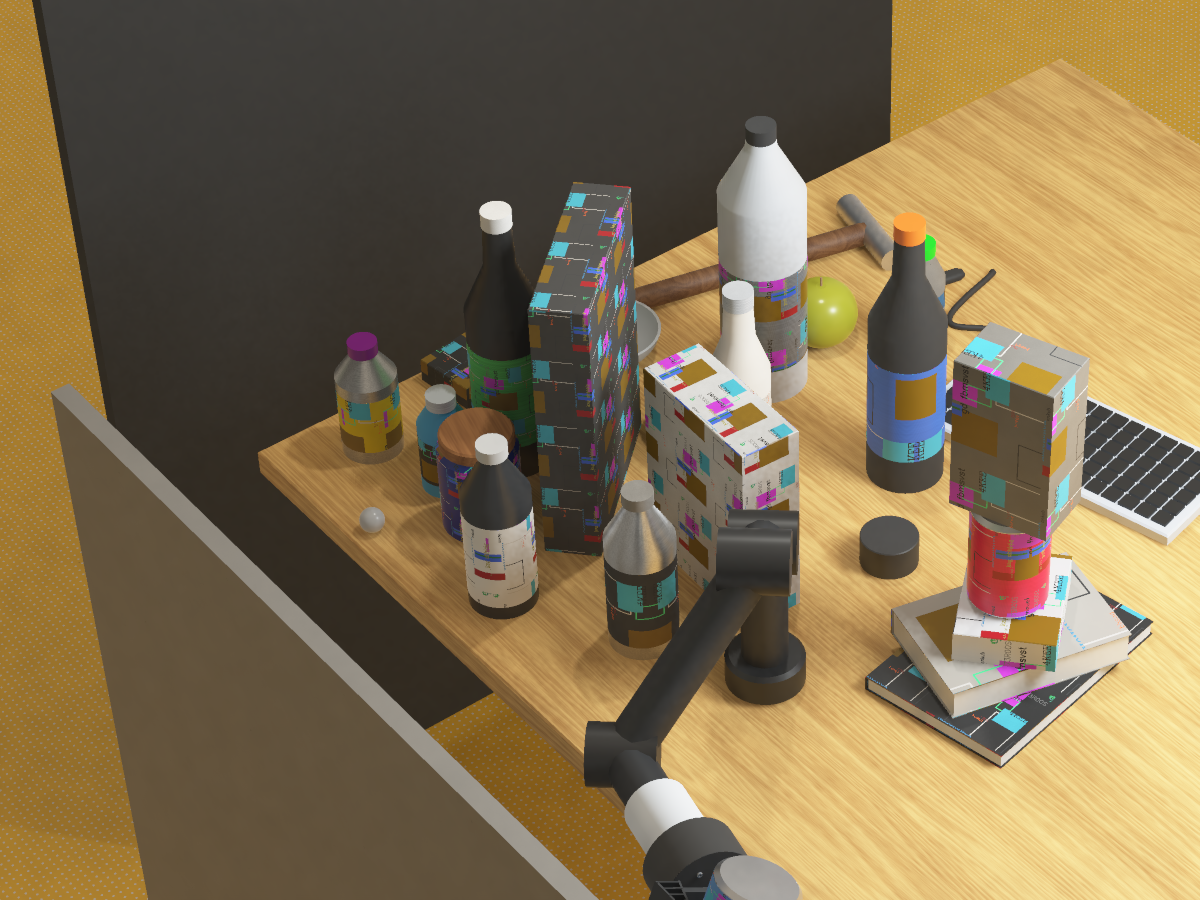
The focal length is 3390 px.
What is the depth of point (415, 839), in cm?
290.2
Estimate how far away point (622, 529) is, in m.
3.058
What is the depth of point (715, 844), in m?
2.740
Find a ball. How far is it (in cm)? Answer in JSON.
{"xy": [372, 519], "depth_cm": 327.4}
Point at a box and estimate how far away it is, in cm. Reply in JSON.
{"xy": [585, 367], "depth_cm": 309.9}
